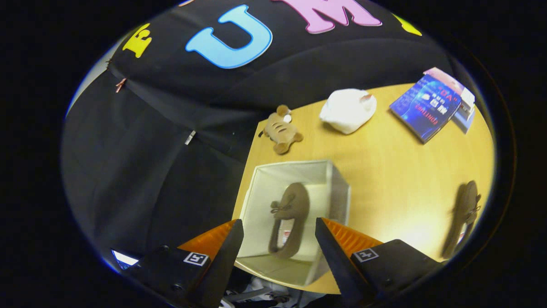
[request] What is the depth value of the spot at pixel 184,183?
[reply] 77.7 centimetres
[request] How much farther from the viewer is the spot at pixel 311,123 than the spot at pixel 359,248?
[reply] 50.0 centimetres
[request] Quick one: depth of the spot at pixel 172,84?
[reply] 59.2 centimetres
[request] Of the spot at pixel 214,107 and the spot at pixel 391,87, which one is farther from the camera?
[reply] the spot at pixel 214,107
[request] How distant is the spot at pixel 214,107 from the spot at pixel 311,123?
[reply] 55.5 centimetres
